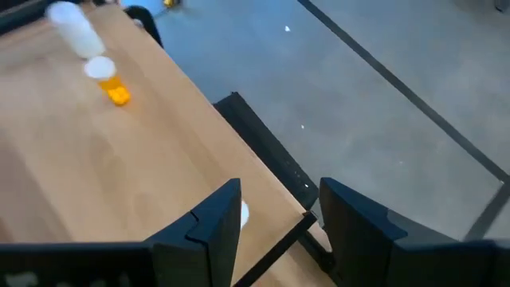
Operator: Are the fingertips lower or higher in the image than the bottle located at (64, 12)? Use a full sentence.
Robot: The fingertips are lower in the image.
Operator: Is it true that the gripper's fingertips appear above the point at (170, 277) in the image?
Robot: Yes.
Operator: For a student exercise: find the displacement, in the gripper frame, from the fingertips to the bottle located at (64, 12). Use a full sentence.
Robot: The TCP reaches the bottle located at (64, 12) after a tool-frame translation of 22.6 centimeters left, 9.2 centimeters up and 21.7 centimeters forward.
